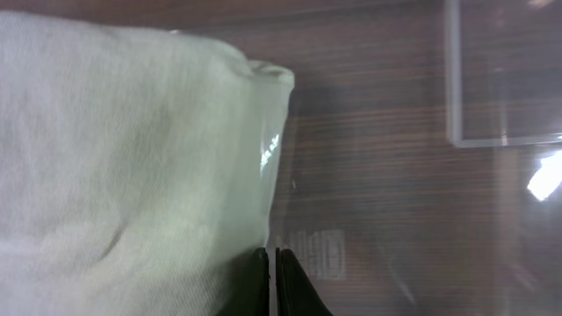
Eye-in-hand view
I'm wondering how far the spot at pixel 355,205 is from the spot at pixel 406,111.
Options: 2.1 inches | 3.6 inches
2.1 inches
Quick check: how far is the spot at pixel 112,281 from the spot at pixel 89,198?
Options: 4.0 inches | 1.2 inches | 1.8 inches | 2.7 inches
1.8 inches
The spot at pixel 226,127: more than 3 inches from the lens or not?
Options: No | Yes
Yes
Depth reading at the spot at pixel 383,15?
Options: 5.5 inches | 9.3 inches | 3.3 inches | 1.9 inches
5.5 inches
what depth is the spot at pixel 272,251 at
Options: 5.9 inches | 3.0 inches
5.9 inches
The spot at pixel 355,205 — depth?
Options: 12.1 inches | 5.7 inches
5.7 inches
